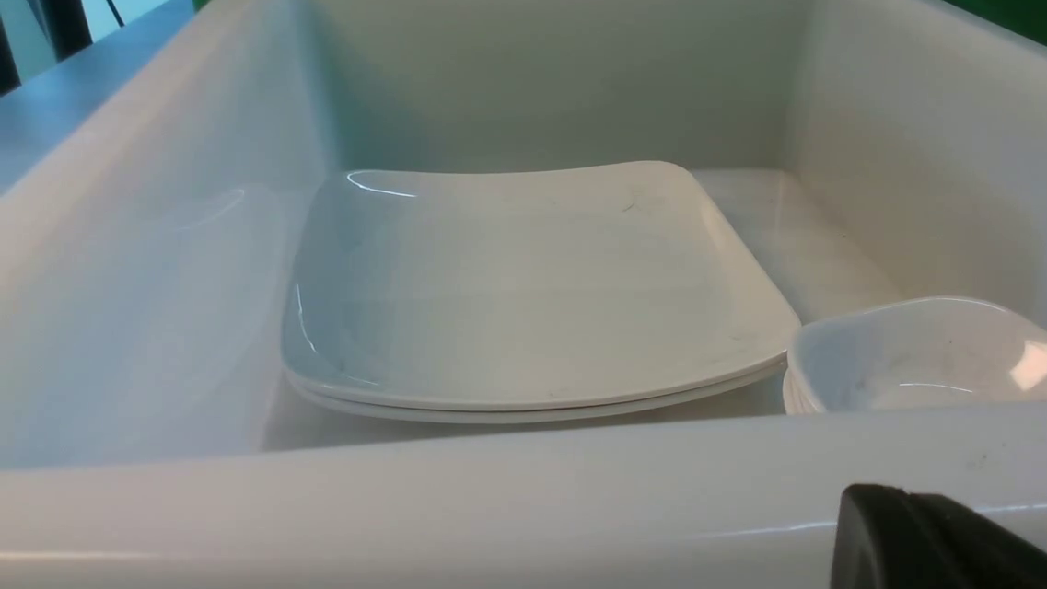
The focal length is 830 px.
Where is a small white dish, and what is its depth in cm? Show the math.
Position in the image: (541, 290)
Endpoints: (289, 296), (770, 281)
Apparent size = sqrt((770 - 289)**2 + (296 - 281)**2) = 481 px
True size ~ 25.1 cm
Depth = focal length * true size / apparent size = 830 * 25.1 / 481 = 43.3 cm
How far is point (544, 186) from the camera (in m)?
0.567
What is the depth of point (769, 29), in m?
0.565
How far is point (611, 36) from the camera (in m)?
0.552
